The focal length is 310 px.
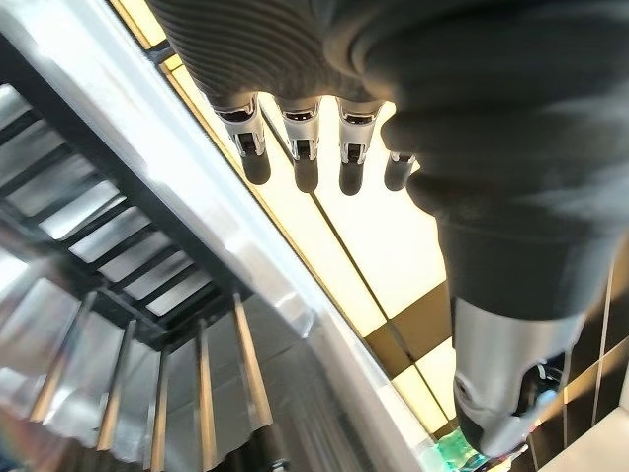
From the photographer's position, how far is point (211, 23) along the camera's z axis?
0.233 feet

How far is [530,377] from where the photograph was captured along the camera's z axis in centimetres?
6.7

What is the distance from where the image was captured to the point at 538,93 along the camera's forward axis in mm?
45

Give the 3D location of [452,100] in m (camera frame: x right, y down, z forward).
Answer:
(0.023, -0.022, 0.052)

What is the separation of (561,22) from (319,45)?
4.6 centimetres

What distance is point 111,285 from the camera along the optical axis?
0.899 ft

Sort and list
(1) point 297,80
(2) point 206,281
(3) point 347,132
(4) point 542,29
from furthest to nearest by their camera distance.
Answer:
1. (2) point 206,281
2. (3) point 347,132
3. (1) point 297,80
4. (4) point 542,29

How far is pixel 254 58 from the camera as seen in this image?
0.079 meters

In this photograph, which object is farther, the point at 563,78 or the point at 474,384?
the point at 474,384

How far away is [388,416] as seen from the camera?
309 mm

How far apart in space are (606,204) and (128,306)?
331mm

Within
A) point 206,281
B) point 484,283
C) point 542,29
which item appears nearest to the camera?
point 542,29

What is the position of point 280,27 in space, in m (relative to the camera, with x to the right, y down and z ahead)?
(-0.007, -0.044, 0.069)

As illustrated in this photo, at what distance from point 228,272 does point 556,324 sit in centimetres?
27.2

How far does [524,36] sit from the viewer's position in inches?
1.68

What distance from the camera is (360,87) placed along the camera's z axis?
86 mm

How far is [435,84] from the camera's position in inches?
2.06

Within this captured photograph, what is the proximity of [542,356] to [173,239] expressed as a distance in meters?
0.262

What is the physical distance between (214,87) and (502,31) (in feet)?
0.244

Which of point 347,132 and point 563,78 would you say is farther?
point 347,132

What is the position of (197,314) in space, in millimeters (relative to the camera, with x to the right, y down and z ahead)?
(-118, 79, 311)
